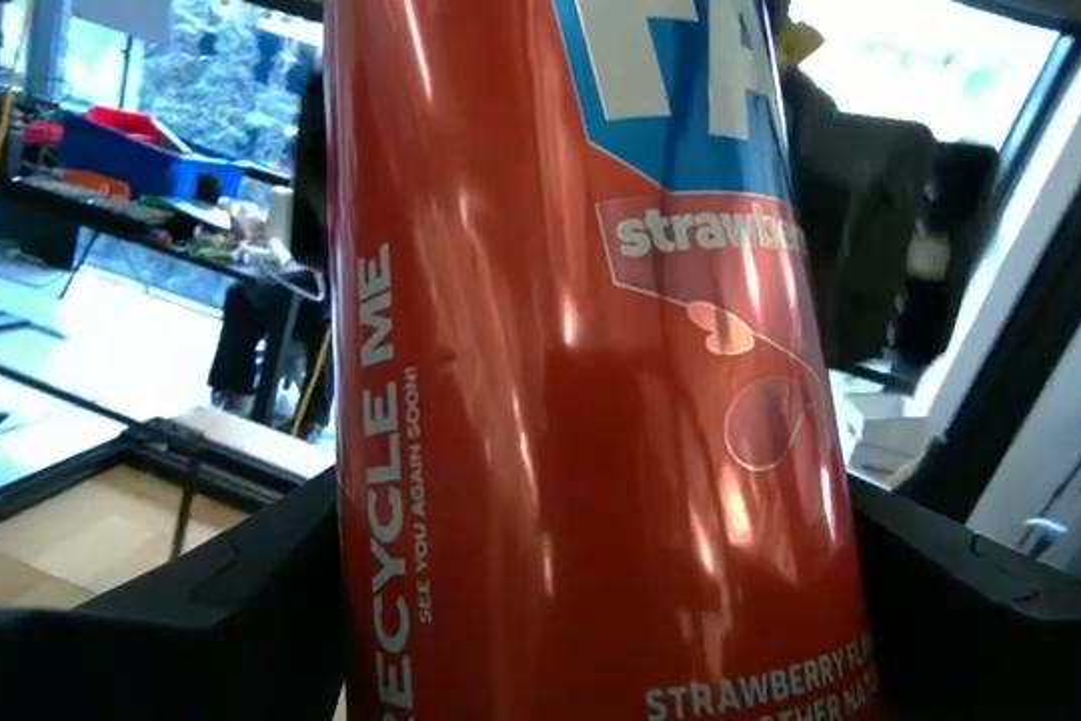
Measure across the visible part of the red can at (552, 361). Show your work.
Actual span: about 5.8 cm
Edge pixels: (338, 368), (822, 353)
Apparent span = sqrt((822 - 338)^2 + (368 - 353)^2) = 484 px
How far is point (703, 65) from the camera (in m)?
0.078
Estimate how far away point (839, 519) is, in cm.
7.1
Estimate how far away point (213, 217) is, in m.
2.260
